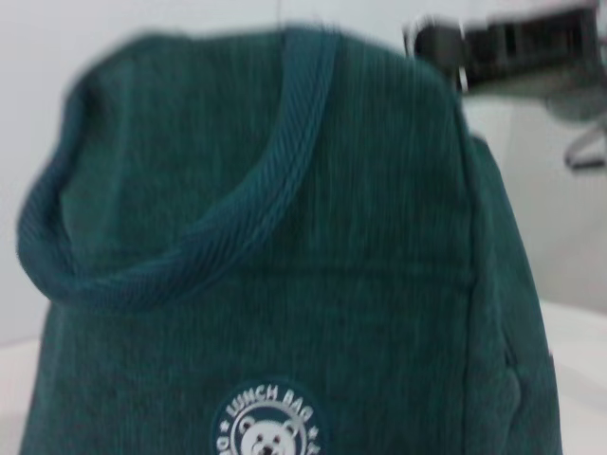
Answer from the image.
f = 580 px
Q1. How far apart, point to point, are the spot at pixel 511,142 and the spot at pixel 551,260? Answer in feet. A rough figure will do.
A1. Approx. 1 ft.

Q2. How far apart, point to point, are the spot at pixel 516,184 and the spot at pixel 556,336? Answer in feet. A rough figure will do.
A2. Approx. 3 ft.

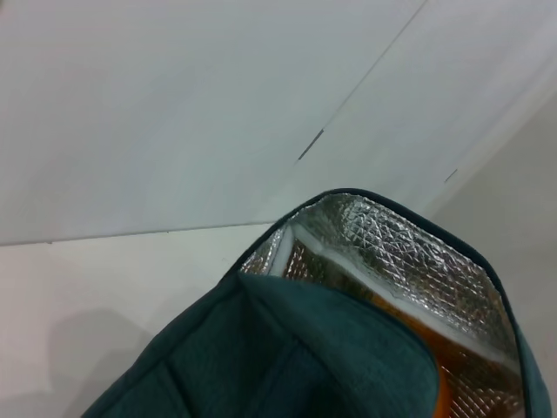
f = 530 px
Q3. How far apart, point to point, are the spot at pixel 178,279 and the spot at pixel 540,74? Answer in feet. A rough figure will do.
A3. Approx. 3 ft.

